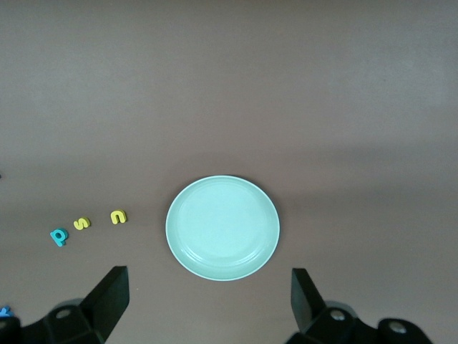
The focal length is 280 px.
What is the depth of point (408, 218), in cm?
50.0
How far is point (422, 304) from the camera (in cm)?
53.7
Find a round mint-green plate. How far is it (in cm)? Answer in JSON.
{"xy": [223, 223], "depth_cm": 50.0}
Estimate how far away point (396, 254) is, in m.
0.516
